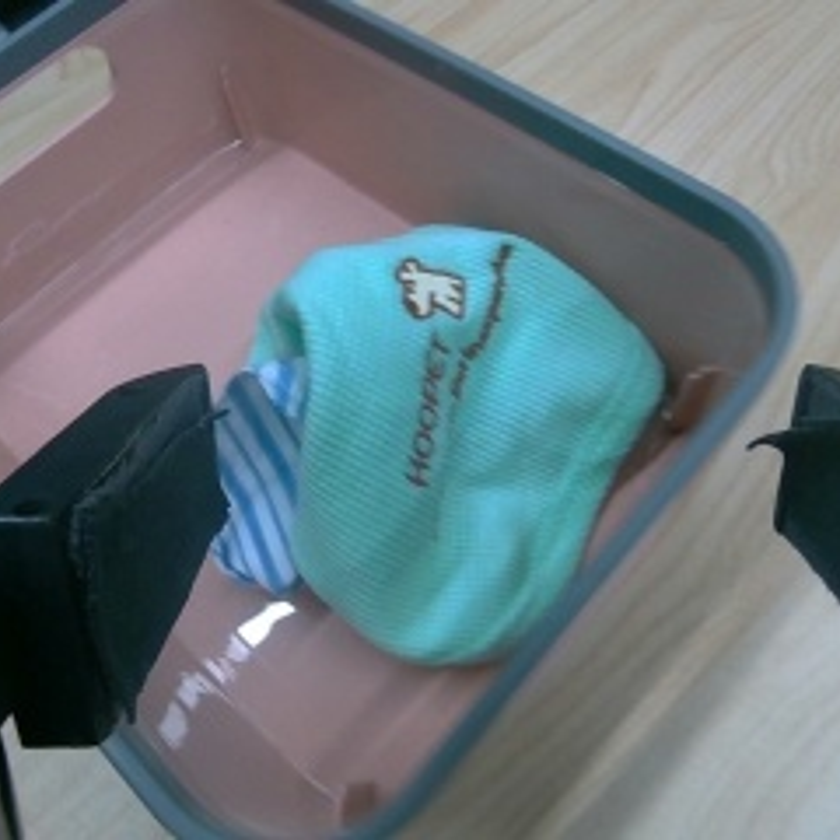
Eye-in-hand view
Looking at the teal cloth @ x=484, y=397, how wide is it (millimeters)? Approx. 119 millimeters
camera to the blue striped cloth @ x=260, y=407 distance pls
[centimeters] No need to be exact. Approx. 21 centimeters
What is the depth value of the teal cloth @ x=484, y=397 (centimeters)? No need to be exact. Approx. 24 centimeters
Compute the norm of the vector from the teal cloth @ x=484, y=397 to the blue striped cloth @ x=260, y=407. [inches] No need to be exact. Approx. 3 inches
